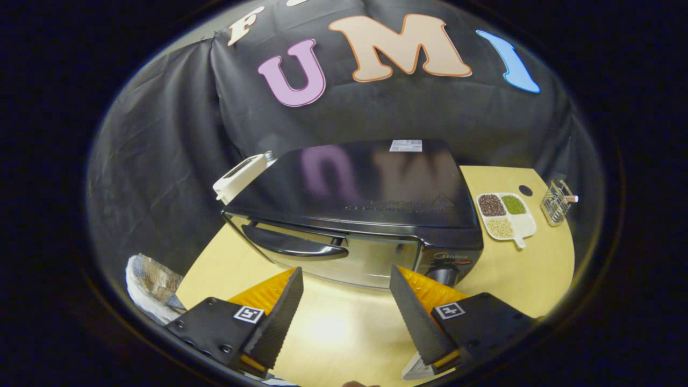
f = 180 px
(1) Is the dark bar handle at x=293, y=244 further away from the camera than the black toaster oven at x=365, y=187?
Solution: no
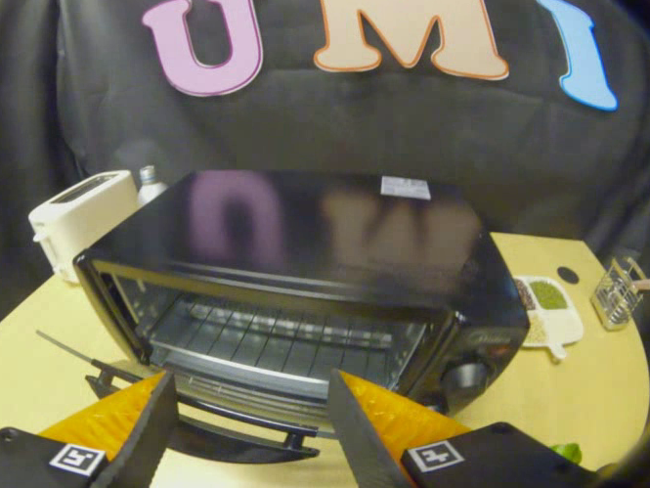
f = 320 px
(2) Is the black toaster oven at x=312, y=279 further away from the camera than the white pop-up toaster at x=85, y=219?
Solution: no
